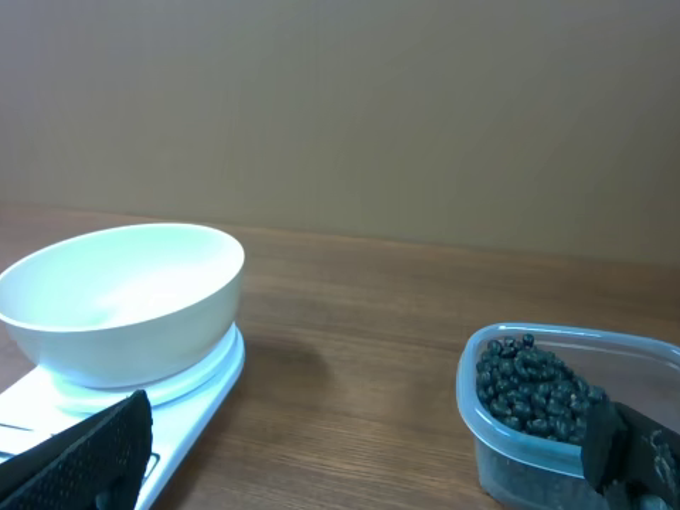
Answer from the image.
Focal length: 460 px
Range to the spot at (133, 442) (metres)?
0.091

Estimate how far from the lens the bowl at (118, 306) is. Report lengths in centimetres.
40.7

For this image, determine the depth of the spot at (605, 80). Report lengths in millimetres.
493

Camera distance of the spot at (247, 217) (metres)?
0.695

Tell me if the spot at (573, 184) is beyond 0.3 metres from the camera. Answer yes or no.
yes

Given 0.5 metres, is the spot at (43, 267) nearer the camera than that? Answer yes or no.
yes

